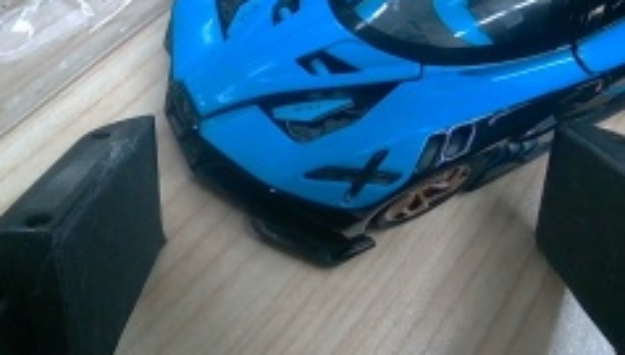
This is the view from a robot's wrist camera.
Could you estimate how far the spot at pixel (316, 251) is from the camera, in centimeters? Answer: ~10.2cm
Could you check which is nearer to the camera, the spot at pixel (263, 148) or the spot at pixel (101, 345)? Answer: the spot at pixel (101, 345)
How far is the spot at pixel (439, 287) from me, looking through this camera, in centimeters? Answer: ~10.5cm
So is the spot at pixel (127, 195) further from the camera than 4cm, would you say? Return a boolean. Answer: true
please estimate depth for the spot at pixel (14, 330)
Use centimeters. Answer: ~6.4cm
